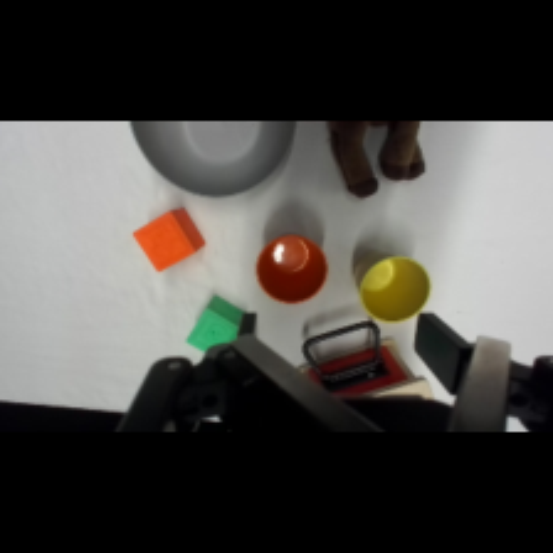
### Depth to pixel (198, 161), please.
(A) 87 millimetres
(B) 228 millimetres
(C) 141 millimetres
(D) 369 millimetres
D

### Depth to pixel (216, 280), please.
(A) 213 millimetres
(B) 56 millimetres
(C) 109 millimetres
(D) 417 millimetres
D

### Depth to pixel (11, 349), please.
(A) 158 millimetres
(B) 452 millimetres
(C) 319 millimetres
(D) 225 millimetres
B

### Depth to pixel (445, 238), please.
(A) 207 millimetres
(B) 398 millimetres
B

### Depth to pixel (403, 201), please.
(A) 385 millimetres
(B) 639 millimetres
A

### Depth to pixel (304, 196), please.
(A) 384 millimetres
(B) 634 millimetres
A

